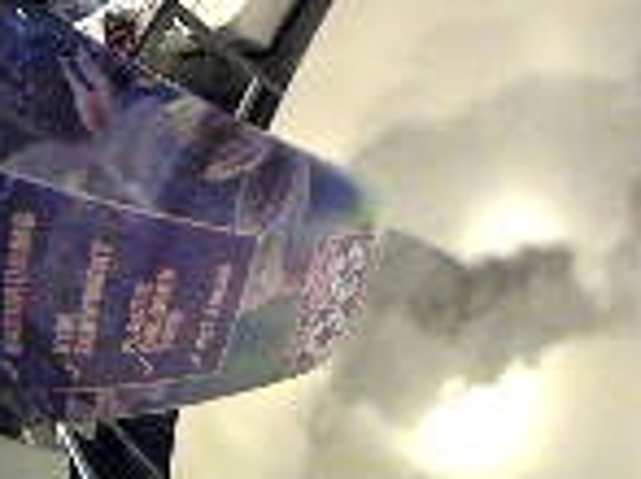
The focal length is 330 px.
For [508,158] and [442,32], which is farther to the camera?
[442,32]

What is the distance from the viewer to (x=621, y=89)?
4.91 inches

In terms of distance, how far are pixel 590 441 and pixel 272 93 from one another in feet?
5.041

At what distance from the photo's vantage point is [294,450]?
21.4 cm

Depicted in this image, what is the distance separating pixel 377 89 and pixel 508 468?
26.6 cm

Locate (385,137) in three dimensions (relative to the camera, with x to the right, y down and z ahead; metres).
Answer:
(0.044, -0.072, 0.221)

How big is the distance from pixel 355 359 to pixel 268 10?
161.3 centimetres

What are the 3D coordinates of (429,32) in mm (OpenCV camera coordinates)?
(80, -165, 219)

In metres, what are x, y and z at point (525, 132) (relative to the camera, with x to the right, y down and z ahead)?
(0.119, -0.062, 0.160)

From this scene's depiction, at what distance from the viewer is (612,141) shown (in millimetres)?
127

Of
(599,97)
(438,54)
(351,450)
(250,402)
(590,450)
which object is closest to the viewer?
(590,450)

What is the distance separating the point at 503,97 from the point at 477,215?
0.266 feet

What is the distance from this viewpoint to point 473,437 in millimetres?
149

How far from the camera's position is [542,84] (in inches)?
6.18

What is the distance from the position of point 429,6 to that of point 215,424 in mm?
399

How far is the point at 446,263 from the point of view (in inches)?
6.97

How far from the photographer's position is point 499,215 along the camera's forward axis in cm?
16.3

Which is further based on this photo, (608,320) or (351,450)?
(351,450)

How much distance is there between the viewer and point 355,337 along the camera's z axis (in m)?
0.204

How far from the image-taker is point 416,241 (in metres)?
0.192

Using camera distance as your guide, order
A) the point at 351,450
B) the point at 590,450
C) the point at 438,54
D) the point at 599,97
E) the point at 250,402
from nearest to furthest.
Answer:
the point at 590,450 < the point at 599,97 < the point at 351,450 < the point at 438,54 < the point at 250,402

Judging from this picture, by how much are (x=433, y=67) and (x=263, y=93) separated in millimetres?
1418

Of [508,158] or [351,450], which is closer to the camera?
[508,158]
